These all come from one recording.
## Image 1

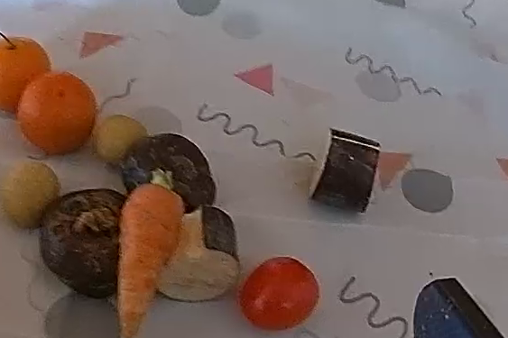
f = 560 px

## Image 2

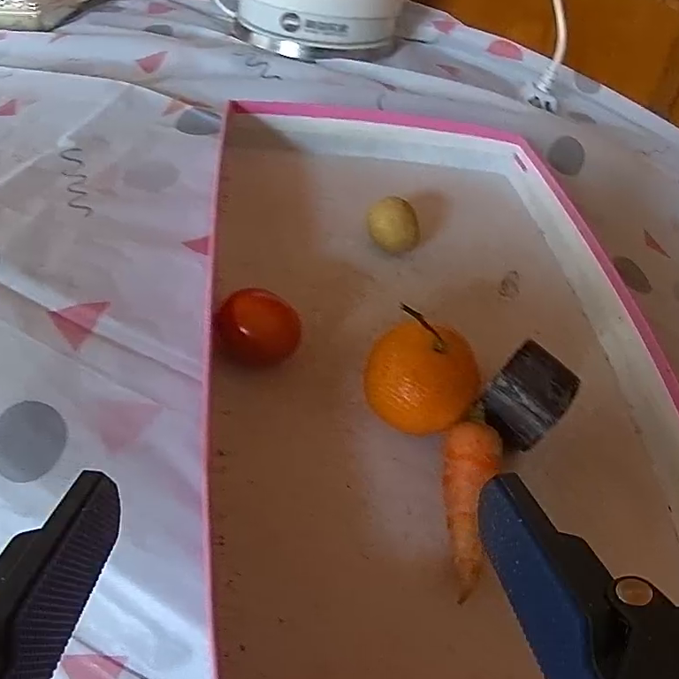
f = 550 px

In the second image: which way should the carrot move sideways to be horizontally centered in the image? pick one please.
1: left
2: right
1
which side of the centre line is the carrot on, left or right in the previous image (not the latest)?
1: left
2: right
1
